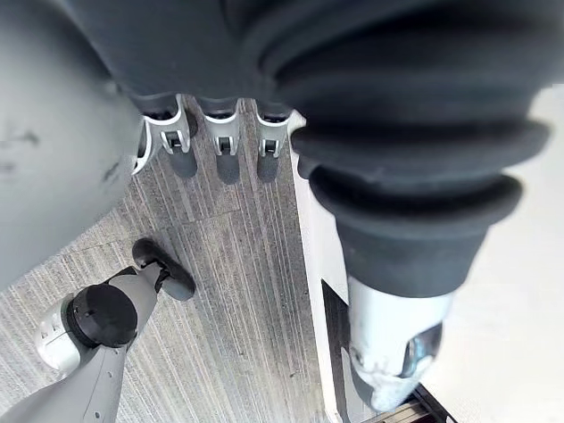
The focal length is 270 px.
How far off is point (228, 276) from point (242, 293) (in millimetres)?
69

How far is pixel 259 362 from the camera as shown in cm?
85.7

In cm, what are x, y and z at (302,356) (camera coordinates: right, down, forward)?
(6.7, 48.5, 88.6)

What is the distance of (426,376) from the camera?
0.425 metres

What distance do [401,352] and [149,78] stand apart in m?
0.095

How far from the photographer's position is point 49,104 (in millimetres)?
83

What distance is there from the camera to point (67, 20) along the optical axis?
8.4 cm

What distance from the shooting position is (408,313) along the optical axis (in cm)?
6.3

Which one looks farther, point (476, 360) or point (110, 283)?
point (110, 283)

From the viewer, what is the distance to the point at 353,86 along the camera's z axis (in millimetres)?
45

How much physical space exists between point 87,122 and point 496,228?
11.69 inches

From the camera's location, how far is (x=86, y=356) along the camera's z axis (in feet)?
0.945

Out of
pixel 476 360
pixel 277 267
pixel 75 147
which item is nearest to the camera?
pixel 75 147

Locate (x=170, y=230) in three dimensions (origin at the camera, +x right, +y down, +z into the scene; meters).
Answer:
(-0.268, 0.046, 0.653)

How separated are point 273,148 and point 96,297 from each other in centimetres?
30.2

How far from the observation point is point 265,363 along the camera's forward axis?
86.4 cm

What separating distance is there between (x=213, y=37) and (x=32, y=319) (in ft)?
2.941

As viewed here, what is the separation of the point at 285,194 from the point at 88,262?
49.1 centimetres

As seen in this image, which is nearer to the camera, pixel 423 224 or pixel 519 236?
pixel 423 224

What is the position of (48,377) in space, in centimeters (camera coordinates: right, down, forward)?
(-62.8, 44.6, 72.0)

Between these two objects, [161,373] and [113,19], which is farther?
[161,373]

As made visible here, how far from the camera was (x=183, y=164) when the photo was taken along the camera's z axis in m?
0.174

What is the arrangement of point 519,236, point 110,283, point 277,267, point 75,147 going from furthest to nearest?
point 277,267 → point 110,283 → point 519,236 → point 75,147
